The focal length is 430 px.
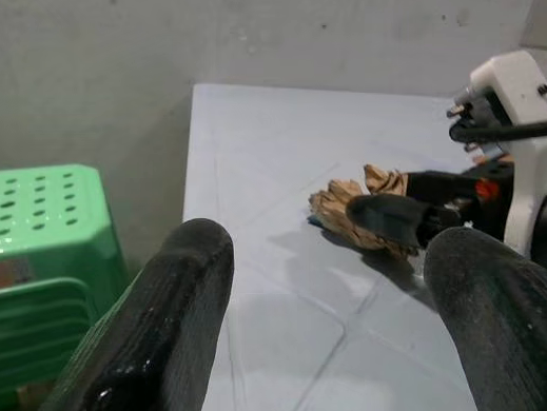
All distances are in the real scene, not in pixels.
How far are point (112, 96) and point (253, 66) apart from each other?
0.28 metres

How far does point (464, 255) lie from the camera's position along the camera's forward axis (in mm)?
86

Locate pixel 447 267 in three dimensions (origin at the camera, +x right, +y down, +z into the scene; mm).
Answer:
(38, 14, 91)

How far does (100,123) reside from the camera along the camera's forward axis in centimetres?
84.6

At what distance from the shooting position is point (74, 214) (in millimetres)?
611

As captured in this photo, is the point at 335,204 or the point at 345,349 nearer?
the point at 345,349

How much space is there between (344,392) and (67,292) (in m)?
0.49

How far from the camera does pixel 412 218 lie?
0.23 metres

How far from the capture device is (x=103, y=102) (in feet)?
2.74

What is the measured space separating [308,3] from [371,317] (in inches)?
28.56

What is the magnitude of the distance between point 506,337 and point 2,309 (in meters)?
0.63

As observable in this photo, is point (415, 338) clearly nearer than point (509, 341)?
No

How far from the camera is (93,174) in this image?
75.1 centimetres

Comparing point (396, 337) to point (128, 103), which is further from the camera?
point (128, 103)

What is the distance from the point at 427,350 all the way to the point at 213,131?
393 mm

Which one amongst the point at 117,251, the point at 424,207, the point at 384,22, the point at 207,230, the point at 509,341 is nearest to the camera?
the point at 509,341

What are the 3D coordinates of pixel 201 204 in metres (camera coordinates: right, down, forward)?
(-0.059, 0.000, 0.361)

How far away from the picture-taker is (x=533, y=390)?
0.193ft

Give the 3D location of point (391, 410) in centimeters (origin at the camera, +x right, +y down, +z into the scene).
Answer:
(5.6, 9.8, 19.8)

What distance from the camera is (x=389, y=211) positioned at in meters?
0.25

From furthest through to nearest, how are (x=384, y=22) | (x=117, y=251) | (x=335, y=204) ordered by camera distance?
1. (x=384, y=22)
2. (x=117, y=251)
3. (x=335, y=204)

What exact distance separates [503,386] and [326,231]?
0.27 m

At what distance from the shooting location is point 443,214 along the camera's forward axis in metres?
0.21
